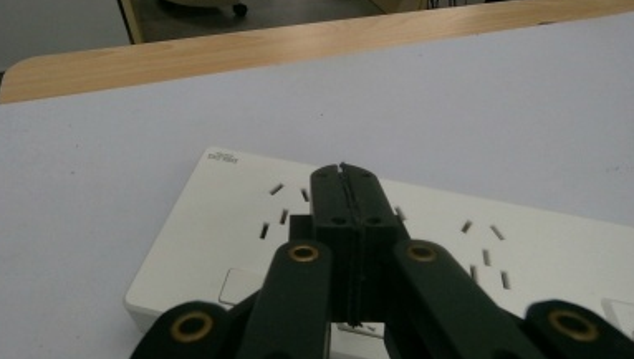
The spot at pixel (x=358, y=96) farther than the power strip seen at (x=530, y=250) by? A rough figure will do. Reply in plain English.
Relative to the power strip seen at (x=530, y=250), the spot at pixel (x=358, y=96) is further back by 10 centimeters.
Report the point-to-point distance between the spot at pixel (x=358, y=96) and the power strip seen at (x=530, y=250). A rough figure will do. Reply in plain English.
The distance from the spot at pixel (x=358, y=96) to the power strip seen at (x=530, y=250) is 15 centimeters.
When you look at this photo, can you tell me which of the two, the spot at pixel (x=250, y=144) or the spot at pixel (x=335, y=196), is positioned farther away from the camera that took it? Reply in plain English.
Between the spot at pixel (x=335, y=196) and the spot at pixel (x=250, y=144), the one that lies farther from the camera is the spot at pixel (x=250, y=144).
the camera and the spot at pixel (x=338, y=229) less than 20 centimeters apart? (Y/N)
Y.
